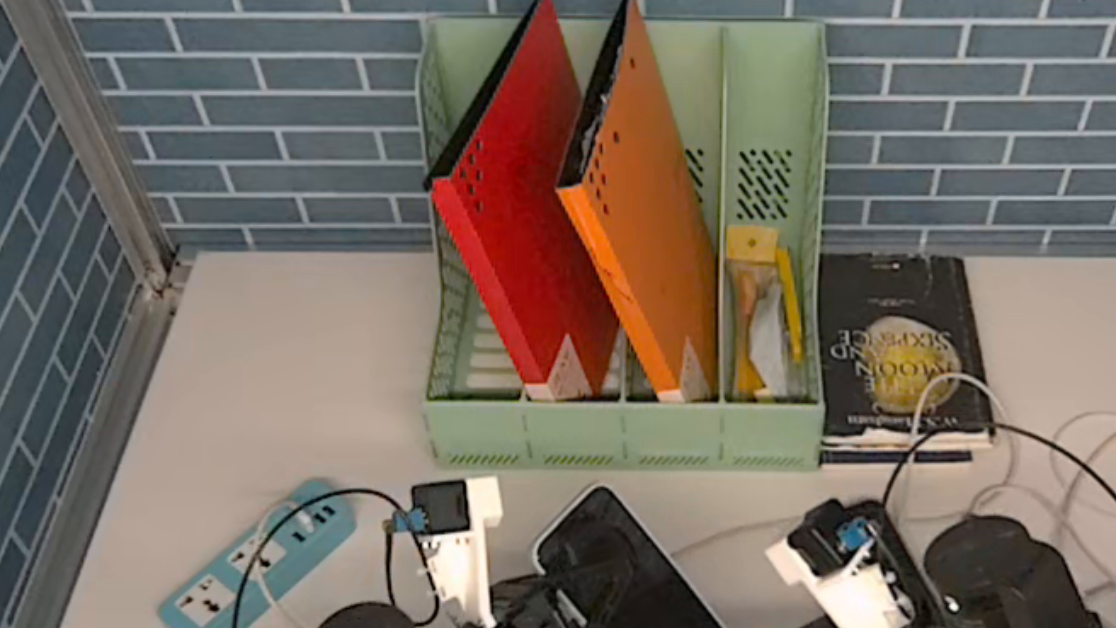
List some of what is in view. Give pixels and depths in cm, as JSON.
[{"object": "yellow small booklet", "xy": [768, 298], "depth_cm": 114.8}, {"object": "orange folder", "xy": [625, 186], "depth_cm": 89.2}, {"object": "red folder", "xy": [495, 181], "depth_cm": 88.5}]
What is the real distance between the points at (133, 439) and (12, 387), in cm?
10.9
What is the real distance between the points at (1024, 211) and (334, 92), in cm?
66.5
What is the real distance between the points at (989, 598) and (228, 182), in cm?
89.0
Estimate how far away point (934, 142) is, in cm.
115.4
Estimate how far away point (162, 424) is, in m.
1.114
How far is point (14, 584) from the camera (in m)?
1.037
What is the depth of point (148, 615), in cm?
97.4
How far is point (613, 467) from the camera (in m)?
1.064
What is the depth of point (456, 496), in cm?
75.2
